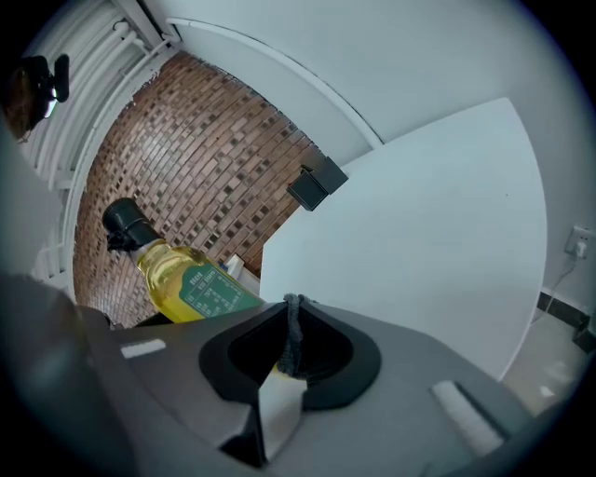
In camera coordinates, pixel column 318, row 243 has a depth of 0.273 metres.
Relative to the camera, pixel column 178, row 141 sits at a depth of 0.607 metres.
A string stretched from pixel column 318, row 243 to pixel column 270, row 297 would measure 0.146 metres.
